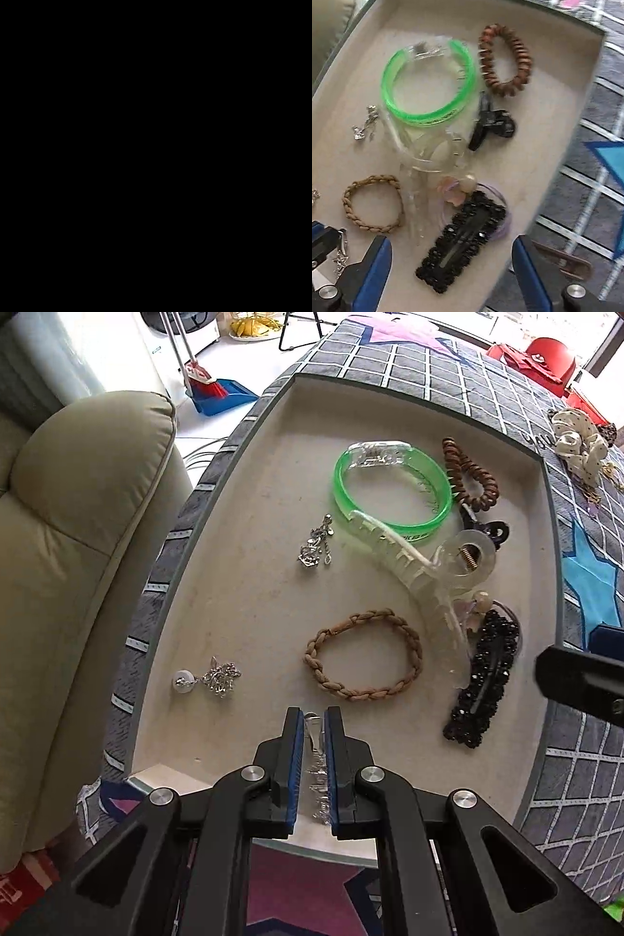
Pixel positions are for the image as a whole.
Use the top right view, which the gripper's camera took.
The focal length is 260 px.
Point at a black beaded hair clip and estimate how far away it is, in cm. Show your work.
Pixel: (461, 242)
Edge pixels: (444, 227), (478, 252)
Size in the image = √((478 − 444)² + (252 − 227)²) = 42 px
Physical size ≈ 3.0 cm
Distance from the camera = focal length × physical size / size in the image = 260 × 3.0 / 42 = 18.6 cm
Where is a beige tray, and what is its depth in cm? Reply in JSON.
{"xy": [542, 99], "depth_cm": 18.0}
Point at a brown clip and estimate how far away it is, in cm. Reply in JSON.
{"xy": [566, 261], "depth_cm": 16.5}
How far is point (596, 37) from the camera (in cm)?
14.8
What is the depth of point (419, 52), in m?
0.201
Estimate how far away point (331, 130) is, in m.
0.227
